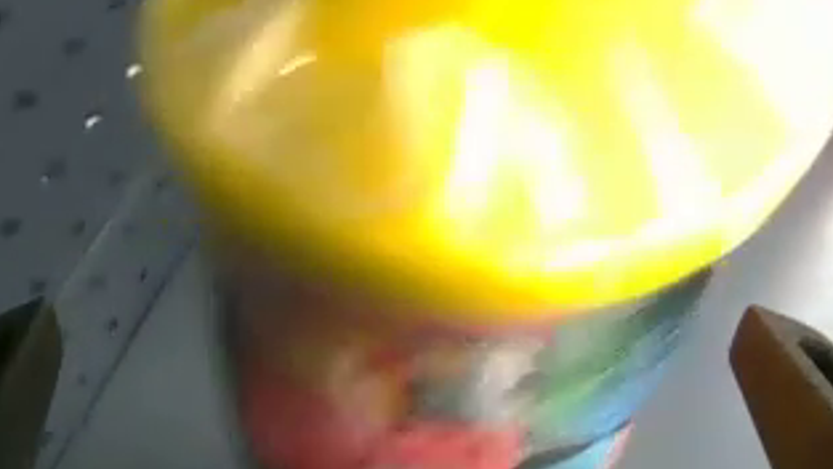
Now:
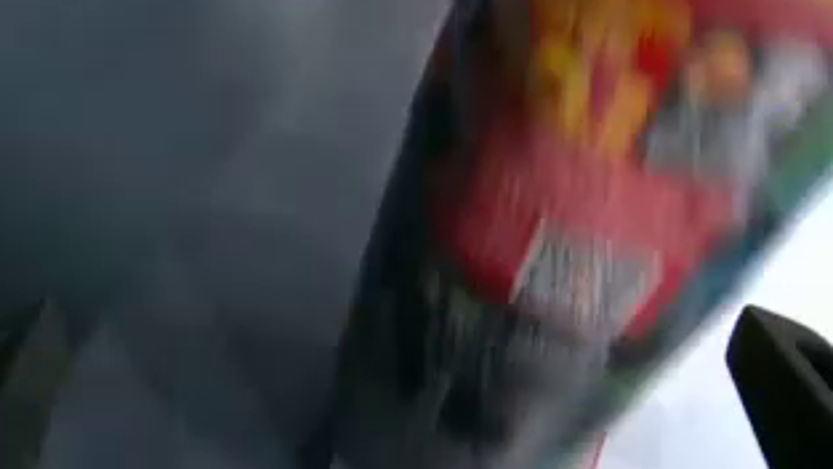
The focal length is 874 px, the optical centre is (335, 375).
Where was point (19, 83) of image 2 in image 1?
hidden
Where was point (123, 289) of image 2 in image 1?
out of view
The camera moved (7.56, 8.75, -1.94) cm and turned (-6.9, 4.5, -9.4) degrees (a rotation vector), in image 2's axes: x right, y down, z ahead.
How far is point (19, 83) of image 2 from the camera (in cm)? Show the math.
Match in image 1: hidden, so can't triangulate
Estimated depth ≈ 32.2 cm
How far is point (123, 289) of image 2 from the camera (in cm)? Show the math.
Match in image 1: out of view, so can't triangulate
Estimated depth ≈ 28.4 cm
